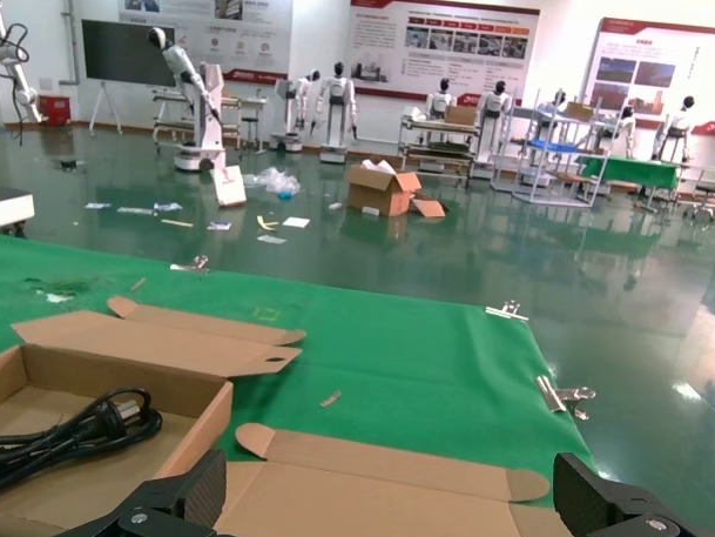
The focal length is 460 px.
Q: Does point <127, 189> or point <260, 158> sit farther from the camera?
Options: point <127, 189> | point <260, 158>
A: point <260, 158>
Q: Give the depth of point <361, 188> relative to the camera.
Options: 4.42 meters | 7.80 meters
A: 4.42 meters
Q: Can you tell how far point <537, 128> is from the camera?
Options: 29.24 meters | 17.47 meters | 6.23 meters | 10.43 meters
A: 6.23 meters
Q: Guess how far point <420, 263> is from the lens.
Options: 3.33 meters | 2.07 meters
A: 3.33 meters
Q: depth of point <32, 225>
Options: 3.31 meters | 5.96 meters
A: 3.31 meters
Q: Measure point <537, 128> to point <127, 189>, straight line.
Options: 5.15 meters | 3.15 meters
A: 5.15 meters
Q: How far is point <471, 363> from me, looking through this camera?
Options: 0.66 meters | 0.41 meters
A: 0.66 meters
